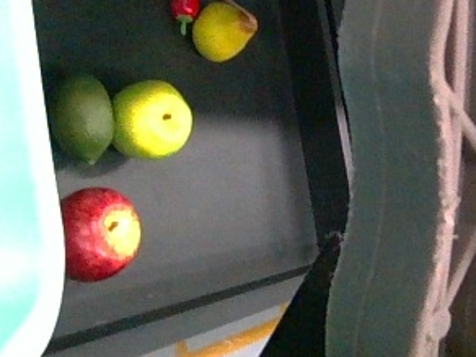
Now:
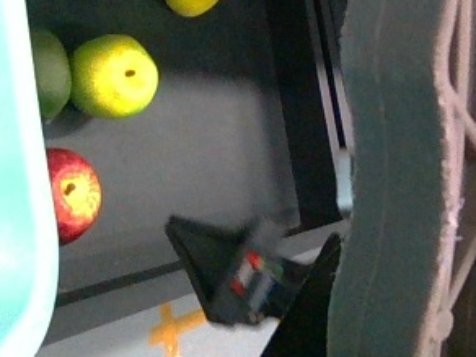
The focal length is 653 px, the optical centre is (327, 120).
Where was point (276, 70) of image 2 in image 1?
[297, 111]
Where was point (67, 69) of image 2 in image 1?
[110, 113]
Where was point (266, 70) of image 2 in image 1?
[288, 112]
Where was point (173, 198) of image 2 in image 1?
[202, 234]
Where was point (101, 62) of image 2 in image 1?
[141, 106]
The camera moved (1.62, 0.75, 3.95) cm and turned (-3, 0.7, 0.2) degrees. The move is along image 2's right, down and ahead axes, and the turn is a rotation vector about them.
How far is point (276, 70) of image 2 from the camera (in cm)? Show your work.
In image 1: (297, 111)
Lens distortion: small
Without the rotation = (297, 111) rotated by (3, -0.7, -0.2) degrees = (289, 77)
Shift in x = 289 − 276 = 13 px
Pixels from centre = 289 − 327 = -38 px
Depth = (focal length × move right − pixels from centre × move ahead) / shift = (653 × 1.62 − (-38) × 3.95) / 13 = (1057.86 − (-150.1)) / 13 = 1207.96 / 13 = 92.9 cm
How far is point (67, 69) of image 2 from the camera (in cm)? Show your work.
In image 1: (110, 113)
Lens distortion: small
Without the rotation = (110, 113) rotated by (3, -0.7, -0.2) degrees = (101, 79)
Shift in x = 101 − 67 = 34 px
Pixels from centre = 101 − 327 = -226 px
Depth = (focal length × move right − pixels from centre × move ahead) / shift = (653 × 1.62 − (-226) × 3.95) / 34 = (1057.86 − (-892.7)) / 34 = 1950.56 / 34 = 57.4 cm
